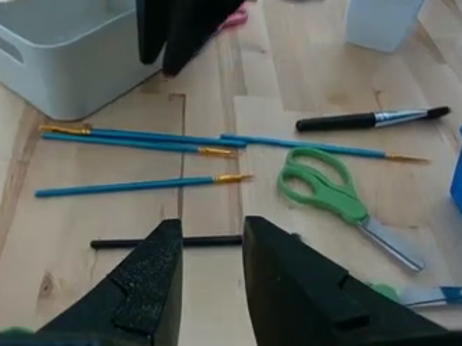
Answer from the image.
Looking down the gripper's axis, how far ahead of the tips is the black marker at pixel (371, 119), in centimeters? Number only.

27.8

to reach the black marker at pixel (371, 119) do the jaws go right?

yes

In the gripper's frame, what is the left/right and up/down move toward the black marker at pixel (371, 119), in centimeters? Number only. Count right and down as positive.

(15.9, 4.6)

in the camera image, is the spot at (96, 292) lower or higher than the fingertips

lower

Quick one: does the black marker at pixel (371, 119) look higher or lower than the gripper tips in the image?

higher

